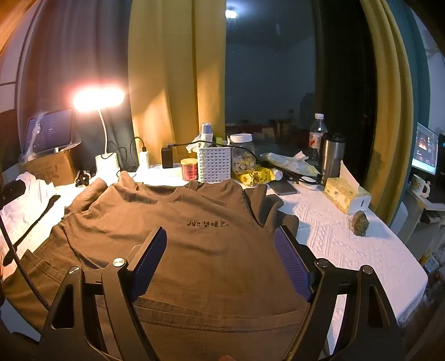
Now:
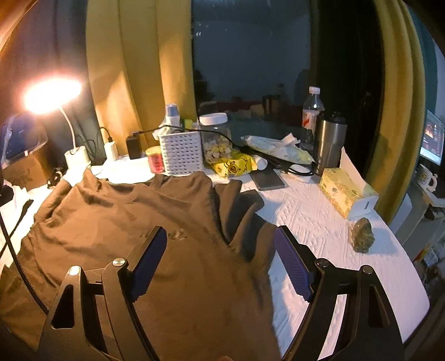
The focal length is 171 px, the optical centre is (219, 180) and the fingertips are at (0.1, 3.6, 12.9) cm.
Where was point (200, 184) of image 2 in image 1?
[232, 188]
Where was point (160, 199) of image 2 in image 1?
[202, 198]
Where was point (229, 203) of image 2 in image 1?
[259, 201]
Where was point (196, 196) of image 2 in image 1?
[230, 197]
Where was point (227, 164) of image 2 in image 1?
[252, 174]
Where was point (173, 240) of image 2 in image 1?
[217, 228]
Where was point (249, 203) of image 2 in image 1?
[273, 202]
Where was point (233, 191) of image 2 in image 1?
[262, 192]
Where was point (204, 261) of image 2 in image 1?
[245, 240]
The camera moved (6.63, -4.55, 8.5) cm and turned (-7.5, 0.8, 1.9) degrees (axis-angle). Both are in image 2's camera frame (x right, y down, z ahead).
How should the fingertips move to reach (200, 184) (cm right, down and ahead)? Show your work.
In image 1: (232, 188)
Lens distortion: small
Without the rotation = (232, 188) rotated by (7.5, -0.8, -1.9) degrees = (230, 165)
Disparity in x = 230 - 200 = 30 px
Pixels from centre = 230 - 219 = 11 px
Depth = (focal length * move right - pixels from centre * move ahead) / disparity = (171 * 6.63 - 11 * 8.5) / 30 = (1133.73 - 93.5) / 30 = 1040.23 / 30 = 34.7 cm
Right of the camera ≈ -4.0 cm
Down from the camera ≈ 0.7 cm
From the fingertips = (right, down, depth) - fingertips = (-4.0, 0.7, 34.7) - (0.1, 3.6, 12.9) = (-4.1, -2.9, 21.8) cm
Between the fingers? no
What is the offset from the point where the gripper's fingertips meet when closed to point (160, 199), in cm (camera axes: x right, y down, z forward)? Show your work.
In image 1: (202, 198)
Lens distortion: small
Without the rotation = (202, 198) rotated by (7.5, -0.8, -1.9) degrees = (200, 176)
Disparity in x = 200 - 160 = 40 px
Pixels from centre = 200 - 219 = -19 px
Depth = (focal length * move right - pixels from centre * move ahead) / disparity = (171 * 6.63 - (-19) * 8.5) / 40 = (1133.73 - (-161.5)) / 40 = 1295.23 / 40 = 32.4 cm
Right of the camera ≈ -11.7 cm
Down from the camera ≈ 3.7 cm
From the fingertips = (right, down, depth) - fingertips = (-11.7, 3.7, 32.4) - (0.1, 3.6, 12.9) = (-11.8, 0.1, 19.5) cm
Between the fingers? no
